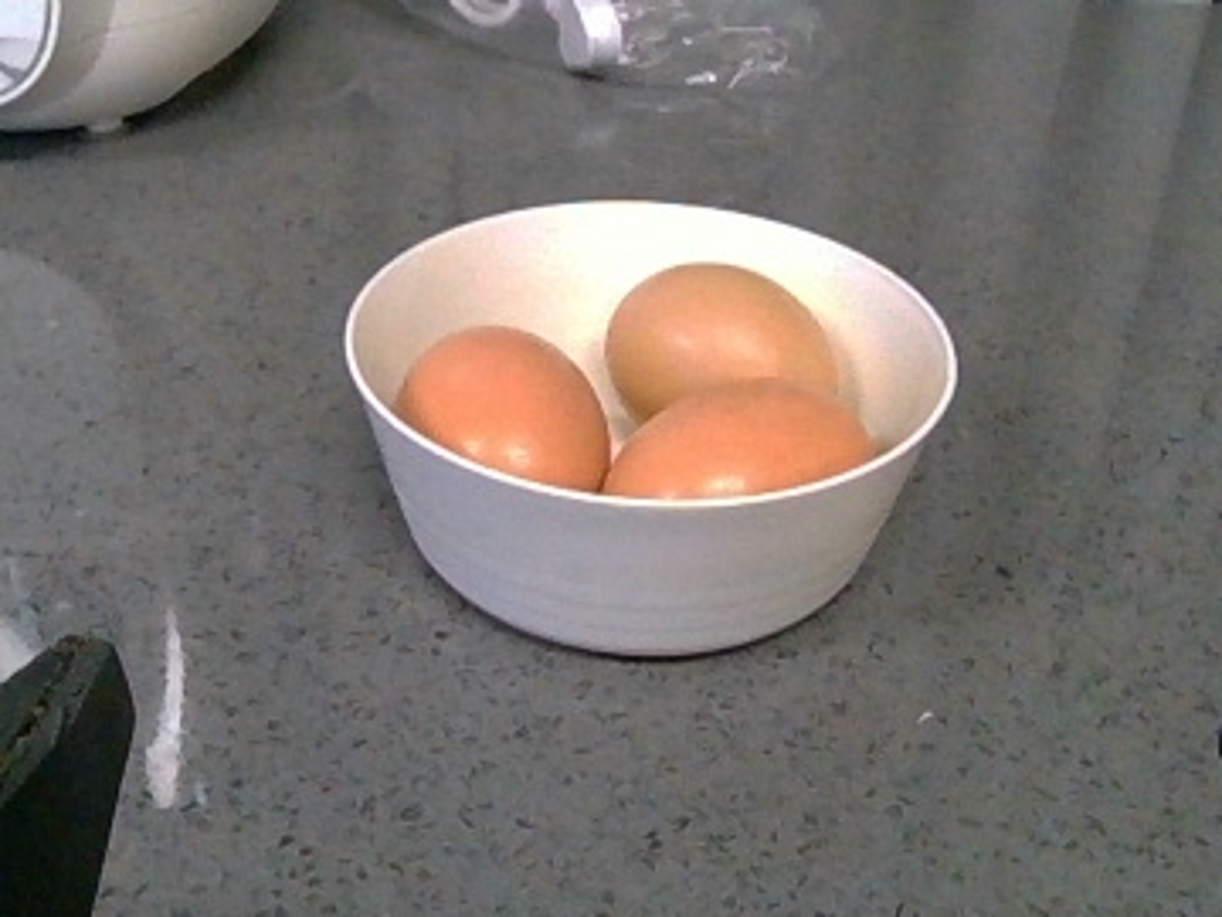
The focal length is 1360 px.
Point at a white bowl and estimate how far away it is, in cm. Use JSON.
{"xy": [588, 572], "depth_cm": 23.0}
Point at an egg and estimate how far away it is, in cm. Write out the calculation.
Position in the image: (497, 395)
Endpoints: (423, 357), (609, 449)
Size in pixels = √((609 − 423)² + (449 − 357)²) = 208 px
Real size ≈ 4.2 cm
Depth = focal length × real size / size in pixels = 1360 × 4.2 / 208 = 27.5 cm
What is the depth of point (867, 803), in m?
0.225
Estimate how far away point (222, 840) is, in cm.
21.5
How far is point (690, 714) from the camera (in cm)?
24.0
